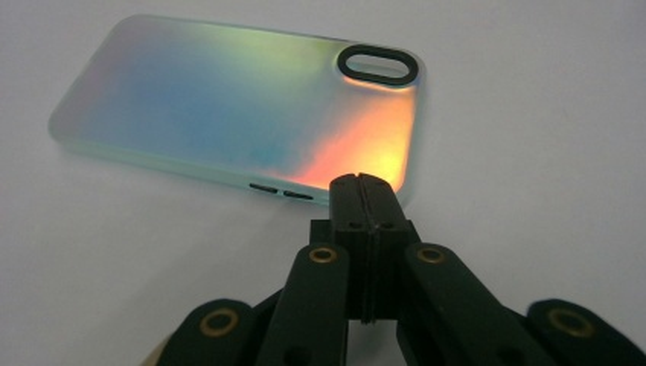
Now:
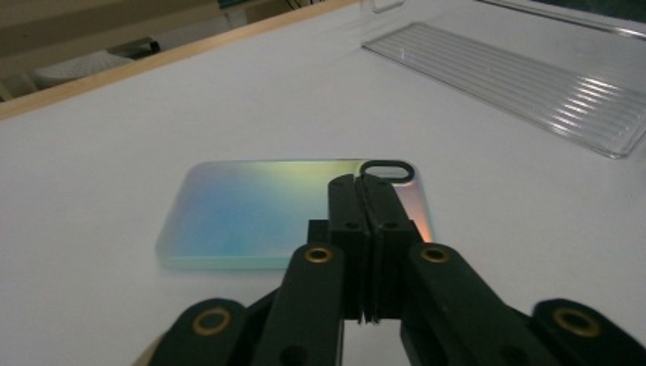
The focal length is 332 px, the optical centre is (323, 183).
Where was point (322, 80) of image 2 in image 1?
out of view
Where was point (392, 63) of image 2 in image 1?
out of view
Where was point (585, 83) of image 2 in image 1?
out of view
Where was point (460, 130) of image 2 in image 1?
out of view
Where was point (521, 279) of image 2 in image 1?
[507, 127]
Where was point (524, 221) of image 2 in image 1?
[515, 61]
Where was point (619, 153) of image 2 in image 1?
out of view
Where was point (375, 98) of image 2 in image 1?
out of view
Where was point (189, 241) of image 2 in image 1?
[97, 118]
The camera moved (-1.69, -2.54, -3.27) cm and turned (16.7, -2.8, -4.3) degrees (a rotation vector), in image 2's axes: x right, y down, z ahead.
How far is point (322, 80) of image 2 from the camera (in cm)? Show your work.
In image 1: out of view, so can't triangulate
Depth: about 30.9 cm
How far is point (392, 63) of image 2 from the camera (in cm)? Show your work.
In image 1: out of view, so can't triangulate
Depth: about 32.3 cm
